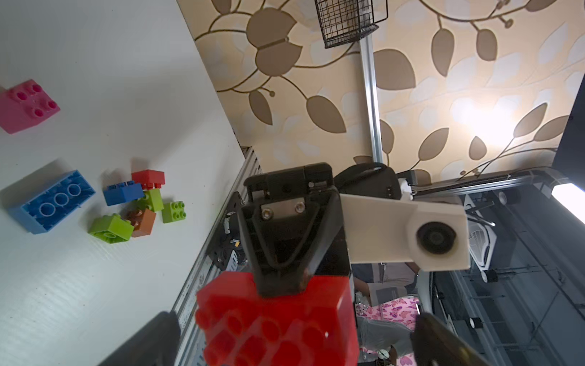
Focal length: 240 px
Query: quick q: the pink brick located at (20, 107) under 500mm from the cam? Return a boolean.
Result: True
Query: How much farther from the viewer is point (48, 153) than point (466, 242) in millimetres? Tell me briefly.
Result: It's 123mm deeper.
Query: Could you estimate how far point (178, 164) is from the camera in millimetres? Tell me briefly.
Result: Roughly 470mm.
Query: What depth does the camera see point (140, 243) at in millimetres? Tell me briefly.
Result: Close to 365mm.
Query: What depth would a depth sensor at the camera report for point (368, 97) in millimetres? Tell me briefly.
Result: About 671mm.
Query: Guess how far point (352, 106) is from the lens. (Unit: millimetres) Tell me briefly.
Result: It's roughly 722mm from the lens.
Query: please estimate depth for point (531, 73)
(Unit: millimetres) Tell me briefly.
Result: Point (531, 73) sits about 611mm away.
